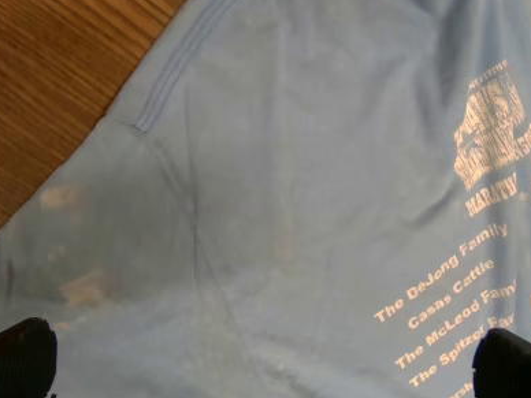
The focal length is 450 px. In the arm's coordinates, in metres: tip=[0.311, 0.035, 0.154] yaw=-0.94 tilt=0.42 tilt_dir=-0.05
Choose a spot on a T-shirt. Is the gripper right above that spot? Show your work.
T-shirt: at (383, 173)
Going straight down, the gripper lands at: (188, 208)
Offset right in the picture ≈ 0.122 m
Offset up in the picture ≈ 0.018 m
Picture right, in the arm's axes = (cos(yaw), sin(yaw)) = (cos(-0.94), sin(-0.94)) = (0.590, -0.808)
Picture up, in the arm's axes = (-sin(yaw), cos(yaw)) = (0.808, 0.590)
Move = offset right × picture right + offset up × picture up = 0.122 × (0.590, -0.808) + 0.018 × (0.808, 0.590) = (0.087, -0.088) m
New position = tip + move = (0.311, 0.035) + (0.087, -0.088) = (0.398, -0.053) m
Length of the move = √(0.087² + (-0.088)²) = 0.124 m
Lined up (within 0.02 m)? 0.124 ≥ 0.02, so no
